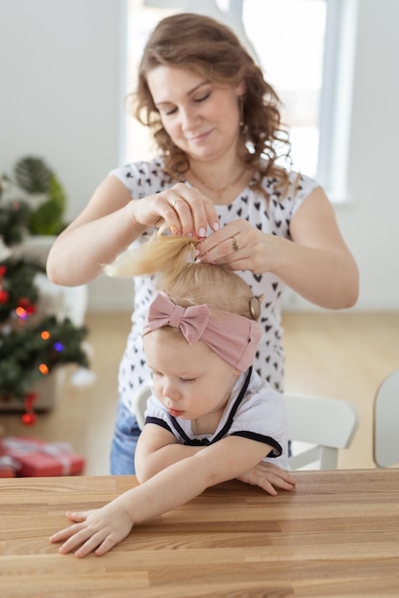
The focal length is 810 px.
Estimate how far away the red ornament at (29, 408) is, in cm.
372.7
